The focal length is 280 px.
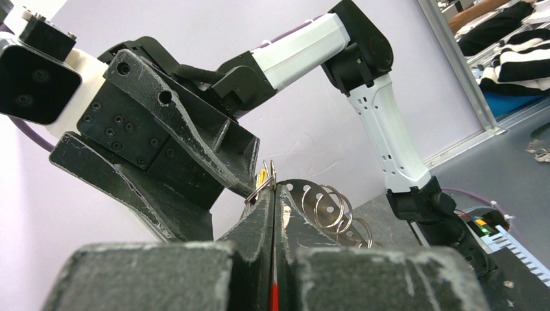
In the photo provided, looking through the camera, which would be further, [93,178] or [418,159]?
[418,159]

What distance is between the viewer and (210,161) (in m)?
0.134

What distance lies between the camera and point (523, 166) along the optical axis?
0.558m

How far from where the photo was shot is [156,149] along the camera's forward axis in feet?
0.608

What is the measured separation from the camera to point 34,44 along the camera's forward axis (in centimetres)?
16.1

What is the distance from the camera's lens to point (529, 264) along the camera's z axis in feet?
1.333

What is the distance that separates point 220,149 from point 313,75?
2.092ft

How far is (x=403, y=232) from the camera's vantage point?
61.9cm

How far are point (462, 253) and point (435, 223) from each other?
0.064 m

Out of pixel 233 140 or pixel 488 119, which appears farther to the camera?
pixel 488 119

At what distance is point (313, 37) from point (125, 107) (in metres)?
0.278

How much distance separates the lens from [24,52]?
155 mm

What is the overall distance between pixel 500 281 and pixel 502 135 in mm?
414

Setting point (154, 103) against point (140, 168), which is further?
point (140, 168)

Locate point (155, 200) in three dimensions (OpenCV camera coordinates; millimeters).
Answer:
(-64, 23, 143)

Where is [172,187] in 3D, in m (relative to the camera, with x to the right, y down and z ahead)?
(-0.072, 0.021, 0.187)

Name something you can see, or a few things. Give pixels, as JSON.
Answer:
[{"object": "keyring", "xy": [261, 188]}]

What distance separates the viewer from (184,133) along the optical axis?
0.147 m
